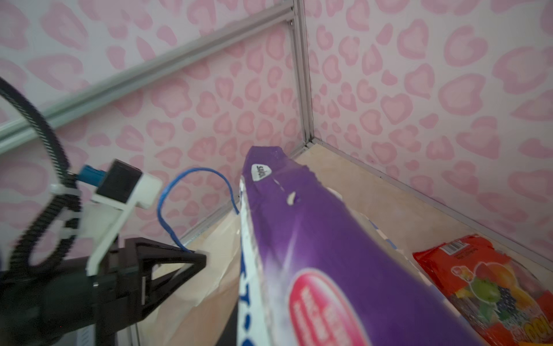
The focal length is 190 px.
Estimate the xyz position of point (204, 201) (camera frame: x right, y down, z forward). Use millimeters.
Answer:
(-235, 85, 649)

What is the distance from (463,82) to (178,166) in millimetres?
653

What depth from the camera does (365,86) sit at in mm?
497

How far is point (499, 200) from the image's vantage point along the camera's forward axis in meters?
0.395

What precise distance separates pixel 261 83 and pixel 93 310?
564 mm

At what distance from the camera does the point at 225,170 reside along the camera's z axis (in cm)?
64.3

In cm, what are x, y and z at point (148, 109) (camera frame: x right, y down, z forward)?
(-28.8, -13.7, 43.9)

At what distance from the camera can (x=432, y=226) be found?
0.451 metres

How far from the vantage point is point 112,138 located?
422mm

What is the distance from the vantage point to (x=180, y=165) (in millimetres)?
544

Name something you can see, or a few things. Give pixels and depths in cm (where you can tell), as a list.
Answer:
- blue cord handle (159, 207)
- red fruit packet (490, 290): 31.3 cm

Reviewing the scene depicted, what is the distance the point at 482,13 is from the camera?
290 mm

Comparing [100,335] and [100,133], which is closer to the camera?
[100,335]

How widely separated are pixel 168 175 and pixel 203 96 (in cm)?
22.3

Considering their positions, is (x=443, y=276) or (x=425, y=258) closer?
(x=443, y=276)

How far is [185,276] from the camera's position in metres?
0.232

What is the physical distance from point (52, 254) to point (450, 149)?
24.78 inches

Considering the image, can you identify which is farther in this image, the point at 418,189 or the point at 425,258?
the point at 418,189
